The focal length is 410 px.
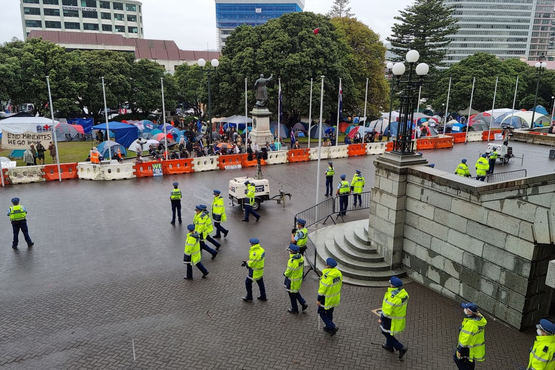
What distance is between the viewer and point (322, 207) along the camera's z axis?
17.4m

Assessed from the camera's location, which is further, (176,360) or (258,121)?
(258,121)

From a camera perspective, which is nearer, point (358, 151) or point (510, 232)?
point (510, 232)

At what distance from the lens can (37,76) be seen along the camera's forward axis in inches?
1506

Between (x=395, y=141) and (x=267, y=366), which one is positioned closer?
(x=267, y=366)

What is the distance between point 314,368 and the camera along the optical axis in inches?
319

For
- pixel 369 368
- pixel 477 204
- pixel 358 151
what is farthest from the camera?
pixel 358 151

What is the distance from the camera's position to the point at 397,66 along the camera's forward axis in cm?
1297

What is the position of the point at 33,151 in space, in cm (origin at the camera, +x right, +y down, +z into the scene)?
(-1472, -199, 2502)

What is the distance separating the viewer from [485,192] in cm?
939

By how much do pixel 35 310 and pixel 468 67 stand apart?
5173 centimetres

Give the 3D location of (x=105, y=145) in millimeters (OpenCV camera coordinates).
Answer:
(-11075, -2543, 26766)

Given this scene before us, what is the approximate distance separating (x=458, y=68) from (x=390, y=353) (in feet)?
161

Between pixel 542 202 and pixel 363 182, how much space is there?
9024 mm

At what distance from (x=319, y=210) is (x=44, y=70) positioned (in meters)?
34.0

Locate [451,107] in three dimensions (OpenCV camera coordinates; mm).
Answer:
(20708, -9235, 49438)

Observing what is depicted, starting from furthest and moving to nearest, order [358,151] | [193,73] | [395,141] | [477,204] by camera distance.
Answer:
[193,73] > [358,151] > [395,141] > [477,204]

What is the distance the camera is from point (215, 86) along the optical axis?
3656cm

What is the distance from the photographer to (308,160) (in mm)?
28531

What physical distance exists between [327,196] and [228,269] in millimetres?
8473

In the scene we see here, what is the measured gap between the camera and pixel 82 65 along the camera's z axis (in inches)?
1569

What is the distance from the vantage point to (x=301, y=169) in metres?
25.8

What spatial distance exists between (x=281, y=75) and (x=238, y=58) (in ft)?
13.5
